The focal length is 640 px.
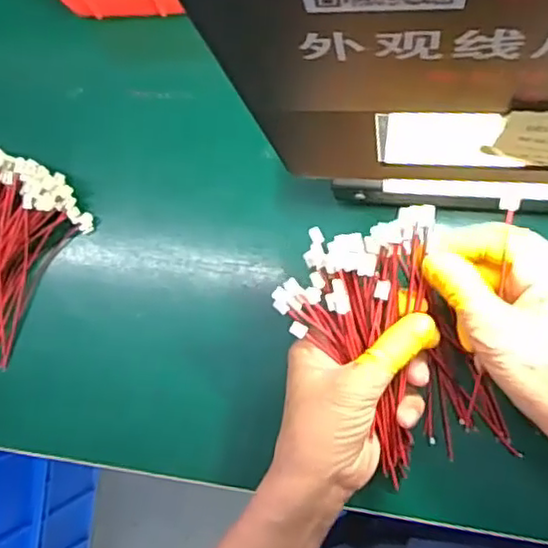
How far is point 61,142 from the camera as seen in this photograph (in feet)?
1.515

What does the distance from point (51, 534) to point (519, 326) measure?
40.20 inches

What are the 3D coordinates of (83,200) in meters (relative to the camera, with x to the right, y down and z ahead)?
(-0.134, -0.051, 0.452)

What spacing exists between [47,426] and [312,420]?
21.6cm

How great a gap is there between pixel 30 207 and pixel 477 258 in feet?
0.926

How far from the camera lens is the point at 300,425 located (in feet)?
1.098

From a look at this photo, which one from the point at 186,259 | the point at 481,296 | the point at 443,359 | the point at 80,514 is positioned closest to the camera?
the point at 481,296

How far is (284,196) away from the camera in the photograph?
1.389 feet

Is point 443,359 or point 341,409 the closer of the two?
point 341,409

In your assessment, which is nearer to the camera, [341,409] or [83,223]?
[341,409]

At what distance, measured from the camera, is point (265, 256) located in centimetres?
42.5

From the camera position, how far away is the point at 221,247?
1.414 feet

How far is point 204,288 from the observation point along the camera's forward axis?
43.0 cm

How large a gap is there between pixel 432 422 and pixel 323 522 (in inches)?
3.64

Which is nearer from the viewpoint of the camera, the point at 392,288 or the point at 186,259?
the point at 392,288

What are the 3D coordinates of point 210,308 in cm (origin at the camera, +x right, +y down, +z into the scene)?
(-4.2, 2.3, 42.7)

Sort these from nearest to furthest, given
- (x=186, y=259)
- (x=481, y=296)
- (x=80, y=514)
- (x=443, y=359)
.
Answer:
(x=481, y=296), (x=443, y=359), (x=186, y=259), (x=80, y=514)

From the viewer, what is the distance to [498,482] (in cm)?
38.3

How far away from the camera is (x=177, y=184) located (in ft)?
1.435

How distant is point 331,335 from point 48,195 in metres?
0.218

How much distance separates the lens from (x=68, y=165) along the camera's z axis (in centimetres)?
45.6

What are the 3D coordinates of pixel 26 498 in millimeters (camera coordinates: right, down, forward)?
(-379, 343, 947)

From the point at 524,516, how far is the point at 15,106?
0.443 m
